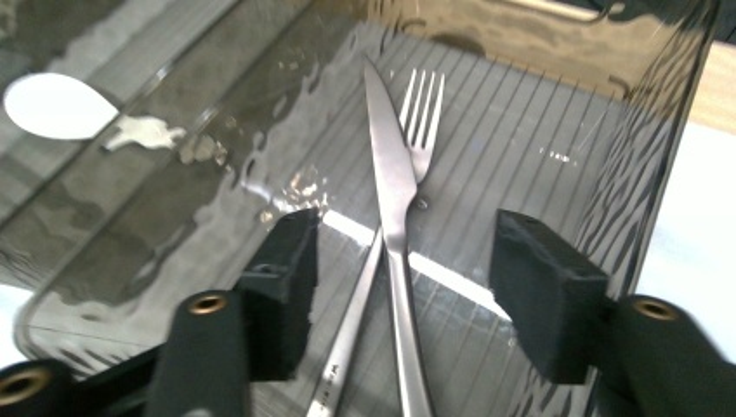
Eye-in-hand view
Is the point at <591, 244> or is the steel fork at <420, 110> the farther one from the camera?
The steel fork at <420, 110> is farther.
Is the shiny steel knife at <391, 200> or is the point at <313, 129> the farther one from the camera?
The point at <313, 129> is farther.
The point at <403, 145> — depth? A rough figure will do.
Close to 213 millimeters.
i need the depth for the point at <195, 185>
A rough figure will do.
The camera is 206 millimeters from the point at <195, 185>.
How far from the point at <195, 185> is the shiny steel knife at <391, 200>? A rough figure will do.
My estimate is 107 millimeters.
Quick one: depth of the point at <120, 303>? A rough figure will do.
About 192 millimeters from the camera.
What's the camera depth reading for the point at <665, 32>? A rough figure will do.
Looks like 188 millimeters.
